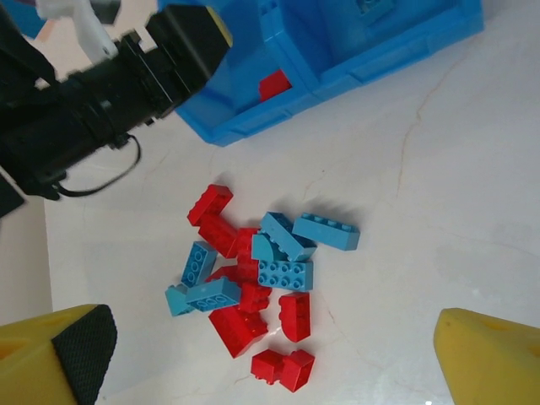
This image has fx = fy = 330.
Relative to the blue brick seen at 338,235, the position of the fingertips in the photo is lower.
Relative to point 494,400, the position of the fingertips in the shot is higher.
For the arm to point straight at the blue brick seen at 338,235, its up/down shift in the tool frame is 10.6 cm down.
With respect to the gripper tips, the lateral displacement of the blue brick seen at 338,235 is 6.7 cm to the right.
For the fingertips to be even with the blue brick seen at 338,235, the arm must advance 21.2 cm.
